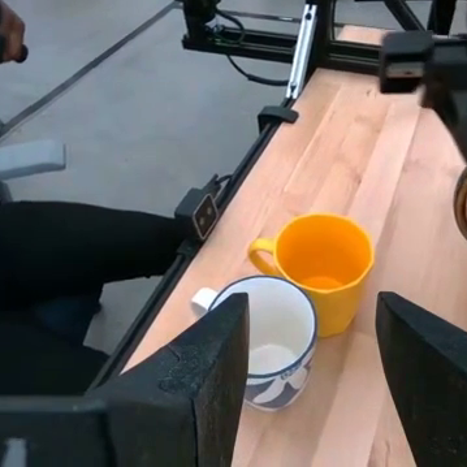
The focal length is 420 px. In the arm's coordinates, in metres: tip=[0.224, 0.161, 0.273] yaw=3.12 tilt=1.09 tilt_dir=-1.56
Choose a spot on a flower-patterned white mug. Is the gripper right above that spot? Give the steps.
Flower-patterned white mug: pixel (282, 310)
Going straight down, the gripper lands: below the image
Gap right in the image ~ -0.019 m
Gap up in the image ~ 0.117 m
Image right, in the arm's axes = (cos(yaw), sin(yaw)) = (cos(3.12), sin(3.12)) = (-1.000, 0.022)
Image up, in the arm's axes = (-sin(yaw), cos(yaw)) = (-0.022, -1.000)
Move = gap right * image right + gap up * image up = -0.019 * (-1.000, 0.022) + 0.117 * (-0.022, -1.000) = (0.016, -0.117) m
Goal = tip + move = (0.224, 0.161) + (0.016, -0.117) = (0.240, 0.044) m
Length of the move = sqrt(0.016**2 + (-0.117)**2) = 0.118 m
Lined up (within 0.02 m)? 0.118 >= 0.02, so no
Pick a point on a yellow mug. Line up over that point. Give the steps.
Yellow mug: pixel (320, 247)
Going straight down, the gripper lands: below the image
Gap right in the image ~ 0.017 m
Gap up in the image ~ 0.210 m
Image right, in the arm's axes = (cos(yaw), sin(yaw)) = (cos(3.12), sin(3.12)) = (-1.000, 0.022)
Image up, in the arm's axes = (-sin(yaw), cos(yaw)) = (-0.022, -1.000)
Move = gap right * image right + gap up * image up = 0.017 * (-1.000, 0.022) + 0.210 * (-0.022, -1.000) = (-0.022, -0.210) m
Goal = tip + move = (0.224, 0.161) + (-0.022, -0.210) = (0.202, -0.049) m
Length of the move = sqrt((-0.022)**2 + (-0.210)**2) = 0.211 m
Already lined up (within 0.02 m)? 0.211 >= 0.02, so no
